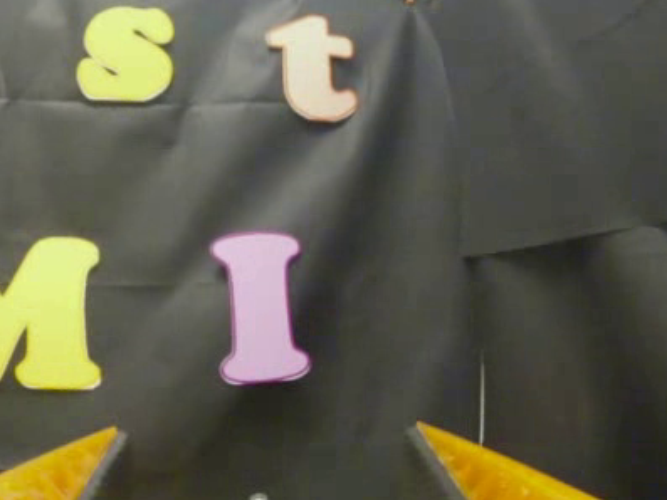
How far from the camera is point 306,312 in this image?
1.043 metres

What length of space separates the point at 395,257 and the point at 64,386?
2.311 feet

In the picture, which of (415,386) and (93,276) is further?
(415,386)

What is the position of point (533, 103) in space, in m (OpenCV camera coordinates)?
(0.389, -0.308, 0.952)

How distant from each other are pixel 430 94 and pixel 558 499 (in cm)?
121.3

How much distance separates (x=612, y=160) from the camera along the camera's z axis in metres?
0.784

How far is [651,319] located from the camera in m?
0.713

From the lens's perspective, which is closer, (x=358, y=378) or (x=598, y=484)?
(x=598, y=484)

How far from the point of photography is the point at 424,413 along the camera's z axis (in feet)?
3.523

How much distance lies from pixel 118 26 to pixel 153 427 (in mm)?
909

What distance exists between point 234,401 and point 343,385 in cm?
22.6

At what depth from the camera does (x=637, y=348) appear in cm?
73.2

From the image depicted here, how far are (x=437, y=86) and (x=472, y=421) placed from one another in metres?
0.864

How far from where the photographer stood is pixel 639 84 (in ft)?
2.343

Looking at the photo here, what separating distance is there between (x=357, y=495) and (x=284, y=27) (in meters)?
1.155

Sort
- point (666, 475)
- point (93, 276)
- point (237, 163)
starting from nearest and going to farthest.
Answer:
1. point (666, 475)
2. point (93, 276)
3. point (237, 163)

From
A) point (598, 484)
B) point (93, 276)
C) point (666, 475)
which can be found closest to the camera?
point (666, 475)

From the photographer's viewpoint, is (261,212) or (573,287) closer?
(573,287)

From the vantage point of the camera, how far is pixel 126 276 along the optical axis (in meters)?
0.932

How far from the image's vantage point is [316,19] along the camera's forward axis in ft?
3.773

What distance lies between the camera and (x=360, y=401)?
3.479 feet

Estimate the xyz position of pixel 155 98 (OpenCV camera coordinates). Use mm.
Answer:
(-349, -344, 998)

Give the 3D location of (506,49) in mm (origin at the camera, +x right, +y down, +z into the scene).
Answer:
(369, -457, 1009)
